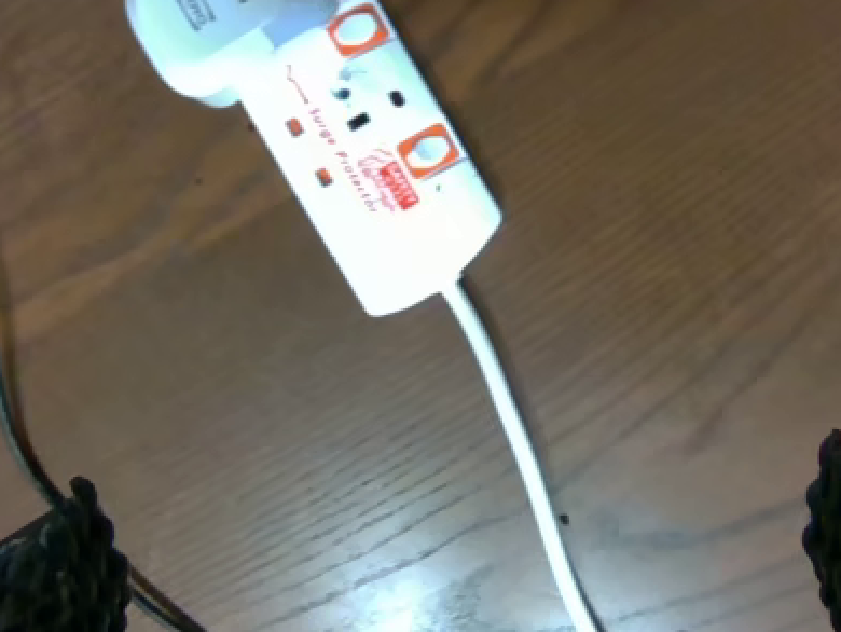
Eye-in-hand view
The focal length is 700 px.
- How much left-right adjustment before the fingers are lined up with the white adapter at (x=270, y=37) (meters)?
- Left 0.059 m
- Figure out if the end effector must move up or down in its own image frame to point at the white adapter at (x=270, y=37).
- Up
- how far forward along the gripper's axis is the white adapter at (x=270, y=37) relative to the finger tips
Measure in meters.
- Approximately 0.180 m
